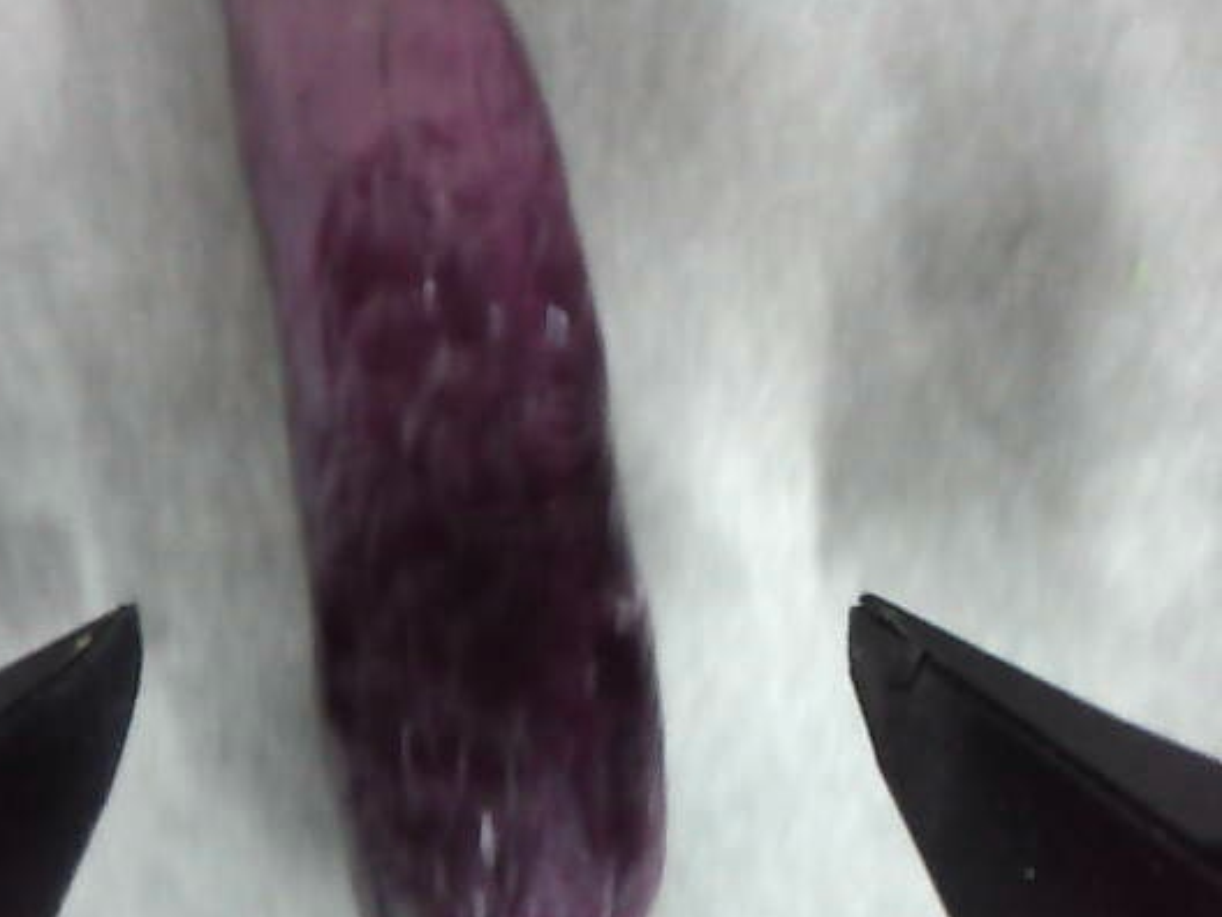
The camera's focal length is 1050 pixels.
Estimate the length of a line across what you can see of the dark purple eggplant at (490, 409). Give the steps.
True span ≈ 3.8 cm
Edge pixels: (289, 438), (605, 393)
Span in pixels = √((605 - 289)² + (438 - 393)²) = 319 px
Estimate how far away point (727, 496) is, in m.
0.150
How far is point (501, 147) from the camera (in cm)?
11.5
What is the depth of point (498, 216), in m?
0.114
